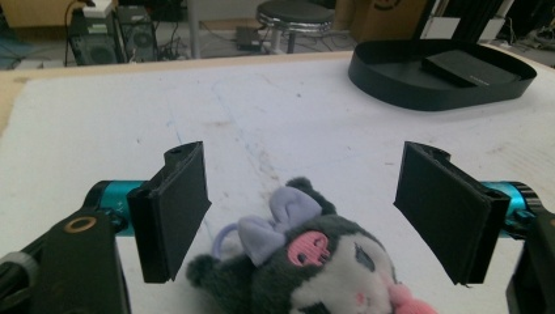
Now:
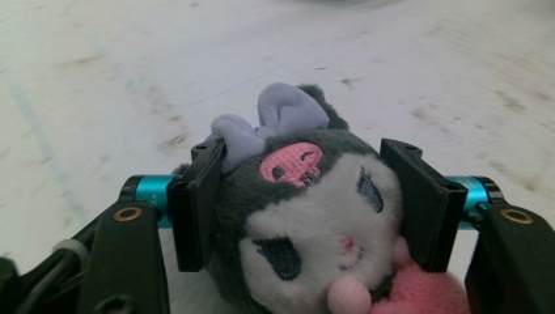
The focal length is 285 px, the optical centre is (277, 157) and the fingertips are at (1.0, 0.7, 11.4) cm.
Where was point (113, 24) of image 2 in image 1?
[241, 100]
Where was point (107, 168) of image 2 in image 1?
[227, 201]
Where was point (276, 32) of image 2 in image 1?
[357, 127]
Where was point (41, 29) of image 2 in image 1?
[197, 97]
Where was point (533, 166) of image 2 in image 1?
out of view
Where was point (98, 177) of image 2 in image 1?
[220, 206]
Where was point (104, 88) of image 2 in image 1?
[231, 145]
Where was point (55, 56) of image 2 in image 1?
[204, 117]
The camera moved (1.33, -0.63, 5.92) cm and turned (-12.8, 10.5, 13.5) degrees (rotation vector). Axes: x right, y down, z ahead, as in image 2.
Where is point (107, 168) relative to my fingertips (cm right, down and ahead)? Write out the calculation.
In image 1: (227, 201)
Lens distortion: small
Corrected for the turn = (227, 201) rotated by (12.8, -10.5, -13.5) degrees = (177, 155)
Parallax in x = 177 - 107 = 70 px
Pixels from centre = 177 - 277 = -100 px
Depth = (focal length * move right - pixels from centre * move ahead) / parallax = (285 * 1.33 - (-100) * 5.92) / 70 = (379.05 - (-592)) / 70 = 971.05 / 70 = 13.9 cm
Right of the camera = (x - centre x) * depth / focal length = (107 - 277) * 13.9 / 285 = -8.3 cm
Down from the camera = (y - centre y) * depth / focal length = (168 - 157) * 13.9 / 285 = 0.5 cm
Offset = (right, down, depth) - fingertips = (-8.3, 0.5, 13.9) - (1.0, 0.7, 11.4) = (-9.3, -0.2, 2.5) cm
Would the fingertips close on that exact spot? no
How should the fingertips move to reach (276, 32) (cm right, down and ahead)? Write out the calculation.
In image 1: (357, 127)
Lens distortion: small, but the shift is too small to rely on once the turn is undone
Depth by eye: about 23.0 cm
Right of the camera = (x - centre x) * depth / focal length = (276 - 277) * 23.0 / 285 = -0.1 cm
Down from the camera = (y - centre y) * depth / focal length = (32 - 157) * 23.0 / 285 = -10.1 cm
Offset = (right, down, depth) - fingertips = (-0.1, -10.1, 23.0) - (1.0, 0.7, 11.4) = (-1.1, -10.8, 11.6) cm
Would the fingertips close on that exact spot? no
